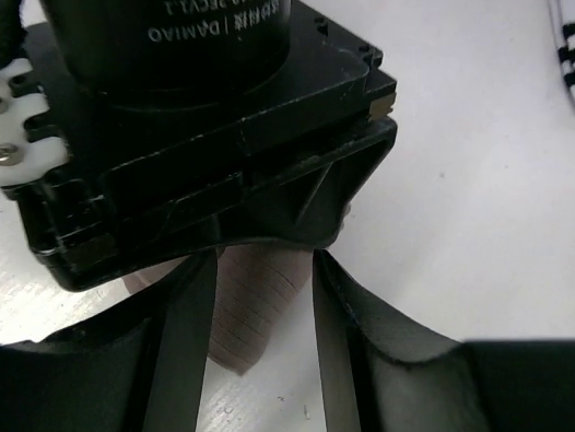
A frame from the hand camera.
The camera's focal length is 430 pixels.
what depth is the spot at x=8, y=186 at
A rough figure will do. The image puts the spot at x=8, y=186 at a depth of 9 cm.
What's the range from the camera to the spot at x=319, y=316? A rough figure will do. The camera's distance to the spot at x=319, y=316 comes out to 13 cm.
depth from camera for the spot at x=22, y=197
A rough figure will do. The spot at x=22, y=197 lies at roughly 9 cm from the camera.
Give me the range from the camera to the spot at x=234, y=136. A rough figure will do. From the lens, the spot at x=234, y=136 is about 9 cm away.
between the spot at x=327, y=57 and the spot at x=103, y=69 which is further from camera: Of the spot at x=327, y=57 and the spot at x=103, y=69, the more distant from the viewpoint is the spot at x=327, y=57.
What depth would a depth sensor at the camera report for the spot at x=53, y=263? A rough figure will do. The distance between the lens and the spot at x=53, y=263 is 9 cm.
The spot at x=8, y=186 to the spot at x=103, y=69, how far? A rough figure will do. Measured point to point, the spot at x=8, y=186 and the spot at x=103, y=69 are 3 cm apart.
